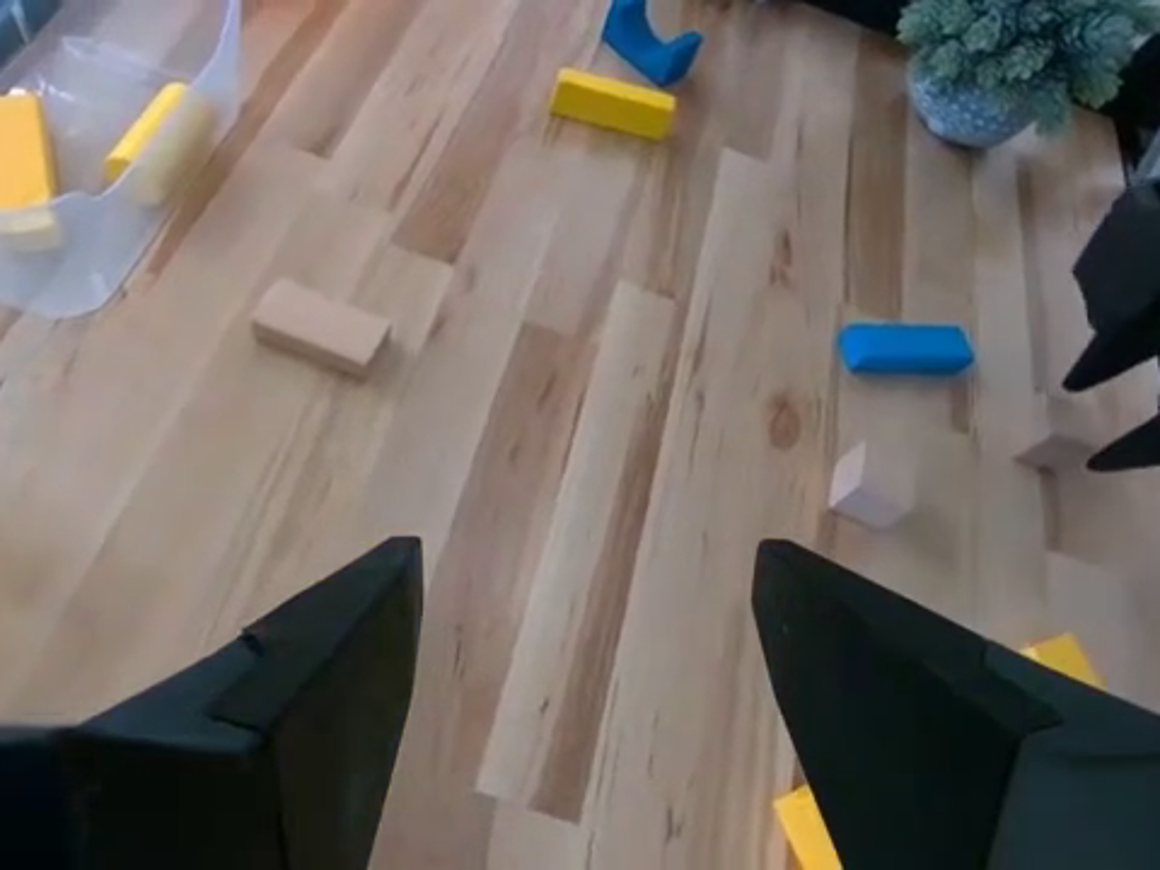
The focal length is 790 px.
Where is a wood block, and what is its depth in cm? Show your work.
Pixel: (310, 325)
Edges: (260, 305), (379, 353)
Span in the image = sqrt((379 - 260)^2 + (353 - 305)^2) = 128 px
Real span ≈ 6.2 cm
Depth = focal length * real span / span in the image = 790 * 6.2 / 128 = 38.3 cm
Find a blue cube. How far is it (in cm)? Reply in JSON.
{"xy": [890, 349], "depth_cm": 44.6}
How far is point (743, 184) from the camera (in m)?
0.51
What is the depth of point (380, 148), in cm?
45.8
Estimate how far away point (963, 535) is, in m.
0.42
